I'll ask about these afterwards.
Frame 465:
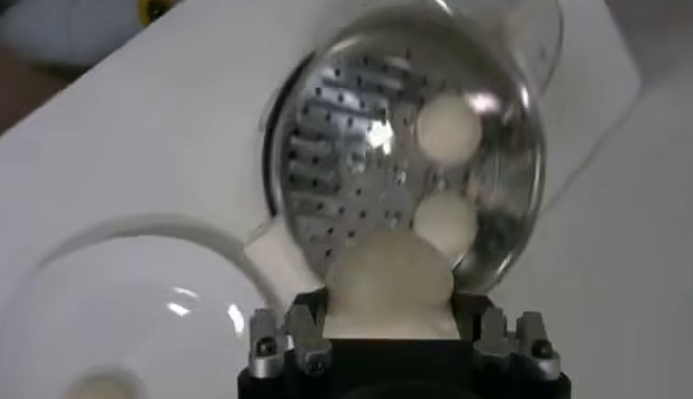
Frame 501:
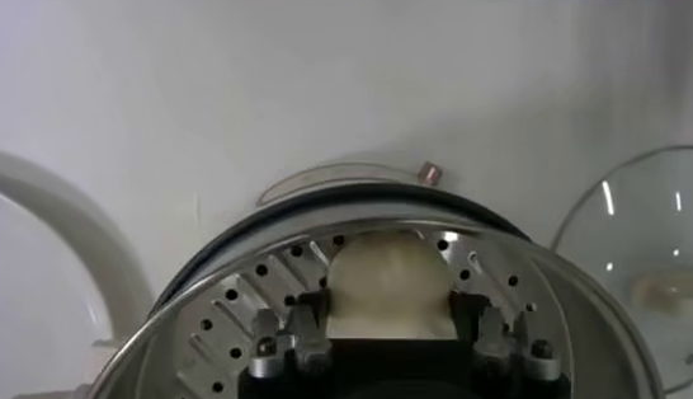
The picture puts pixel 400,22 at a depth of 35.8 centimetres.
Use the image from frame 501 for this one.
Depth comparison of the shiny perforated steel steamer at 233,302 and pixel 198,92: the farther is pixel 198,92.
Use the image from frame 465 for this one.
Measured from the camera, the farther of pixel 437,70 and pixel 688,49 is pixel 688,49.
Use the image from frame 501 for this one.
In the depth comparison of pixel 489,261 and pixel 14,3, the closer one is pixel 489,261.
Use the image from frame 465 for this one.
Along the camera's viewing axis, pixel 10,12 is 86.4 centimetres out.
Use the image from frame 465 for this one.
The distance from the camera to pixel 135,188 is 50.5 centimetres.
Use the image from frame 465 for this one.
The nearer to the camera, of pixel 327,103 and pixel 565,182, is pixel 327,103.
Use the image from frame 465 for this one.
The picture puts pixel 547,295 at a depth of 68.1 centimetres.
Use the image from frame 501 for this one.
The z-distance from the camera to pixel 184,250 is 38.1 centimetres.
